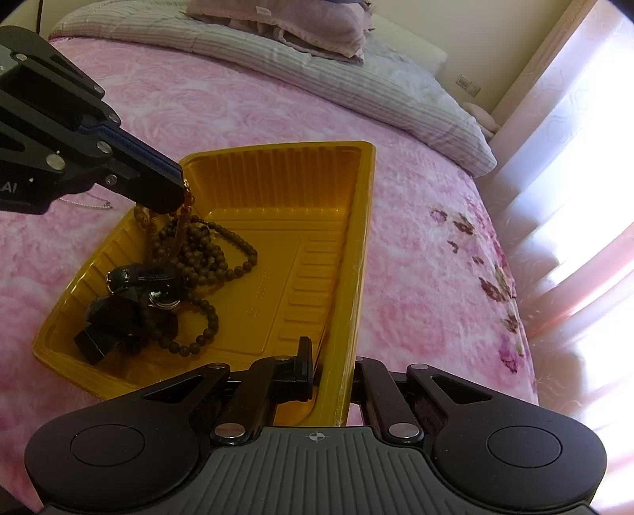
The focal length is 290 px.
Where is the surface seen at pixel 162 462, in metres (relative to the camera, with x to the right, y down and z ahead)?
(-0.029, 0.035, 0.042)

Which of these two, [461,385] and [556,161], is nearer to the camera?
[461,385]

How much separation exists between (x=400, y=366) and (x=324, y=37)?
0.725m

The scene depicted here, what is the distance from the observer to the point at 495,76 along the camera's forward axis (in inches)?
54.26

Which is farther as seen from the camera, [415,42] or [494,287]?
[415,42]

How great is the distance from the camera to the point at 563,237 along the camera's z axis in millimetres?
848

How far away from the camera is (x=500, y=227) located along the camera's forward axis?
3.983ft

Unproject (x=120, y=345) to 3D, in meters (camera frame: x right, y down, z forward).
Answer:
(-0.145, 0.053, 0.180)

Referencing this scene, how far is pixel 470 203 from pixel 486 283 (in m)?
0.259

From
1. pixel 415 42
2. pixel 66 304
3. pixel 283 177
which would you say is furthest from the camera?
pixel 415 42

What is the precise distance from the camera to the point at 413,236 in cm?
42.6

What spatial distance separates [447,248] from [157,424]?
0.466m

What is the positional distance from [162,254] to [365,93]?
0.609 meters

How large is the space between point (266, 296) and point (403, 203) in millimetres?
341

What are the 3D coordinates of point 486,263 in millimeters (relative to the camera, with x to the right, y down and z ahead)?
(303, -20, 469)

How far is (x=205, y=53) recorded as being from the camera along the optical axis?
1.779 ft

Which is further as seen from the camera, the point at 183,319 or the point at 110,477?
the point at 183,319

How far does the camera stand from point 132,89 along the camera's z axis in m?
0.395

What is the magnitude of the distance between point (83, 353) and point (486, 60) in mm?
2252

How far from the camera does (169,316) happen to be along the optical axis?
0.641 feet

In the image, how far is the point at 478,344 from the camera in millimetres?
343

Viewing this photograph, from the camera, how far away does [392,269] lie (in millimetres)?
365

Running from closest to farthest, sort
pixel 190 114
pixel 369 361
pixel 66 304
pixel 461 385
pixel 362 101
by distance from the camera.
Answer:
1. pixel 461 385
2. pixel 369 361
3. pixel 66 304
4. pixel 190 114
5. pixel 362 101
